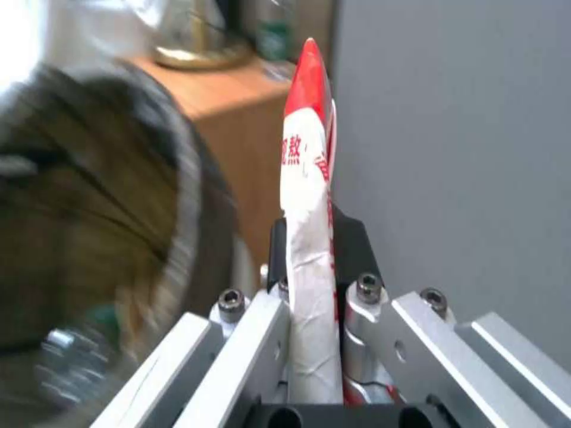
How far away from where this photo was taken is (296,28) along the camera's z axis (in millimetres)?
538

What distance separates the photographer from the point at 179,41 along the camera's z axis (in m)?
0.691

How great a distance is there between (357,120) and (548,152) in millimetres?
298

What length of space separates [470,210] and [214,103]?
1.341 feet

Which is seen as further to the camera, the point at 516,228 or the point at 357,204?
the point at 357,204

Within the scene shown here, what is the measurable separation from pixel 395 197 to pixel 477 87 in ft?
0.661

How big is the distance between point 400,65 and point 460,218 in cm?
19.8

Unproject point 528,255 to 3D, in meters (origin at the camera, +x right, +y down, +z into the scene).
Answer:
(0.313, 0.040, 0.369)

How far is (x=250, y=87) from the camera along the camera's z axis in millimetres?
521

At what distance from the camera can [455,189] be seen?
16.82 inches

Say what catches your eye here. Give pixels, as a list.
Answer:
- wrapper (309, 196)

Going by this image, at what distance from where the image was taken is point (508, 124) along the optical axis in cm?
34.5

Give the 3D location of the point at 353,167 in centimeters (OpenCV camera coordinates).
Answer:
(14.3, -7.2, 61.0)

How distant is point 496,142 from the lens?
362 mm

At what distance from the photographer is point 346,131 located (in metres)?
0.598

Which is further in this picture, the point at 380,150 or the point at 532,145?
the point at 380,150

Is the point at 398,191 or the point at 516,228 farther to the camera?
the point at 398,191

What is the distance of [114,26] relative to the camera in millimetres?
607
